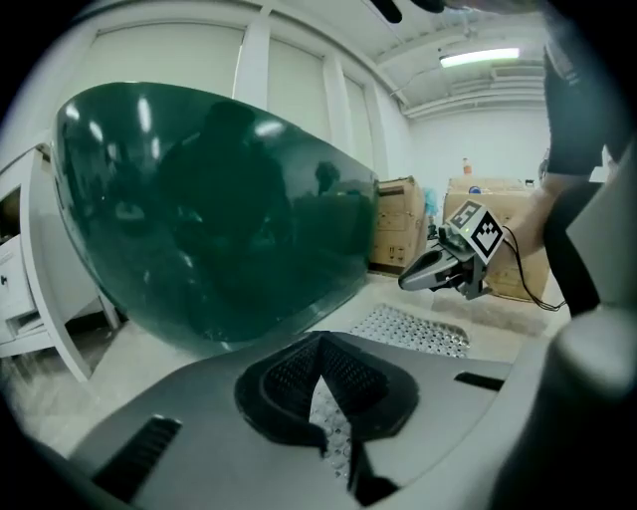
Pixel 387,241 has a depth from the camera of 833 mm.
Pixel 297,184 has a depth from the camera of 312 mm.
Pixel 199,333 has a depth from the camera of 231 mm.
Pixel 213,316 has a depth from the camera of 245 mm.
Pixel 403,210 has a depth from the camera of 726 mm.
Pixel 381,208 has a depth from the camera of 803 mm.
